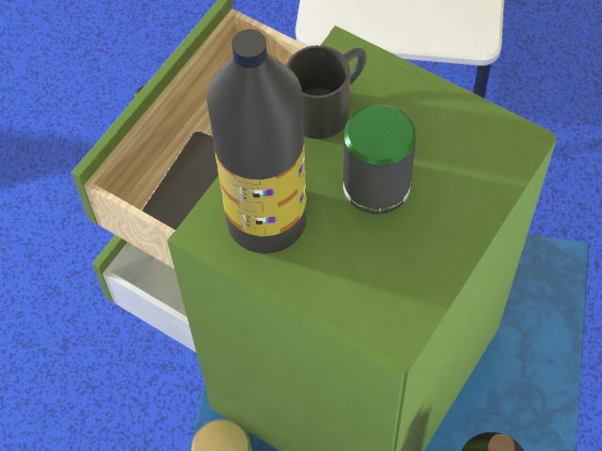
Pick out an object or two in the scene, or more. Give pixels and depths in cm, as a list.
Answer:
- phone (184, 181): 145.3 cm
- can (378, 158): 119.5 cm

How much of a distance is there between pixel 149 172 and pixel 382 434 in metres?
0.430

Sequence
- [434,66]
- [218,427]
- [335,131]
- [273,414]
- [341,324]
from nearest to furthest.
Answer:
1. [341,324]
2. [335,131]
3. [273,414]
4. [218,427]
5. [434,66]

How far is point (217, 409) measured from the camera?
1.725m

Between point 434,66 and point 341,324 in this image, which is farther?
point 434,66

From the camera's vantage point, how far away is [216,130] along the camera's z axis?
1090 millimetres

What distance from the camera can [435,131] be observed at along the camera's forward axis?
1340mm

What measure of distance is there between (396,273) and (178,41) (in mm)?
1965

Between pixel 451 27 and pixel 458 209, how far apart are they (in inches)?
51.45

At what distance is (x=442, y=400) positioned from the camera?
1603 mm

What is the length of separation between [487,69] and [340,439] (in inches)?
49.03

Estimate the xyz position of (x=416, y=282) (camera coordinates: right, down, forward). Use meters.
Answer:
(0.122, 0.060, 1.249)

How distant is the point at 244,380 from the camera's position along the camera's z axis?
1.531m

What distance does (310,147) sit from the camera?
52.50 inches

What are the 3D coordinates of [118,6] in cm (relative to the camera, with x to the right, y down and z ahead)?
(-48.7, -58.7, 315.9)

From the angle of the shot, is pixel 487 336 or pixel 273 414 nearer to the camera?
pixel 273 414

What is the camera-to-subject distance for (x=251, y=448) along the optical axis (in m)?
1.698

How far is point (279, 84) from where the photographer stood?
1.053 metres
